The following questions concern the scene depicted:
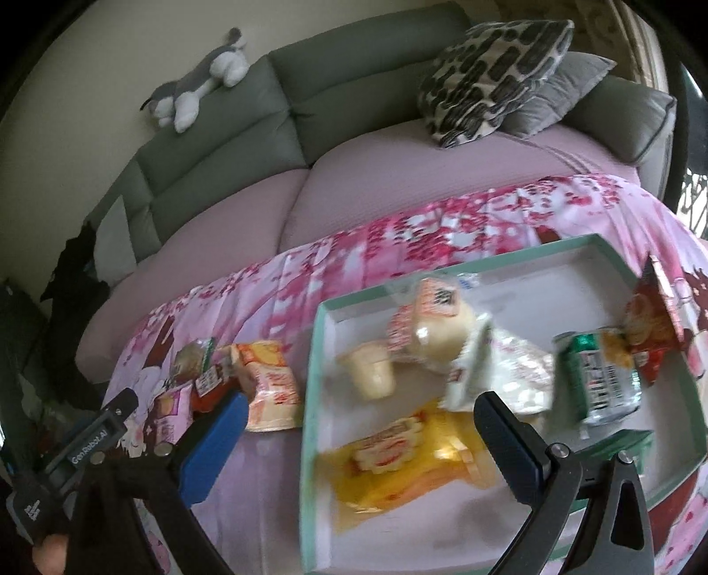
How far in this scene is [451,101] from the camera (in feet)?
1.279

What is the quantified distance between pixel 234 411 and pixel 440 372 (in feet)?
0.499

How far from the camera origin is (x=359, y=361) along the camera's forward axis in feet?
0.621

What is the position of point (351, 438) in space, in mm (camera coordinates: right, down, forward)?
(-6, 96, 190)

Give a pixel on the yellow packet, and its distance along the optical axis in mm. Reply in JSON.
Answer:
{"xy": [398, 460], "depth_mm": 123}

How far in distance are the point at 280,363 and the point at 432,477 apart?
0.548 feet

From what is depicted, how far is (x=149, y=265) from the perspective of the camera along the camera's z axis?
80.0cm

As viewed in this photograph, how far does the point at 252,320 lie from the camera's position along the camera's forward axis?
322 mm

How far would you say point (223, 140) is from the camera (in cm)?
79.4

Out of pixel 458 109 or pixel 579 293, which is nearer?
pixel 579 293

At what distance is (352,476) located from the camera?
132 millimetres

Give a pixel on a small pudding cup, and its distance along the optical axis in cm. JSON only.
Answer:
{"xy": [371, 371], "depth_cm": 18.6}

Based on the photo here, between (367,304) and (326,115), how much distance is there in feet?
2.644

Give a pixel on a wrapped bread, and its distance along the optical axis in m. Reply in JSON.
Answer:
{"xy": [437, 322], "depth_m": 0.173}

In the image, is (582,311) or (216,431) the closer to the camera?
(216,431)

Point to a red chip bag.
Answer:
(651, 322)

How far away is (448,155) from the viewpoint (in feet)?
1.342

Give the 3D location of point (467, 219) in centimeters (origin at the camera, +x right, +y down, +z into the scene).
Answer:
(13.1, -11.2, 29.8)

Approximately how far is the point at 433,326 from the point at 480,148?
0.414 meters

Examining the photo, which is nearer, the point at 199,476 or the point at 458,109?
the point at 199,476

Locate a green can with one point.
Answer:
(602,380)

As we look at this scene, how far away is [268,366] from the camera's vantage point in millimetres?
224
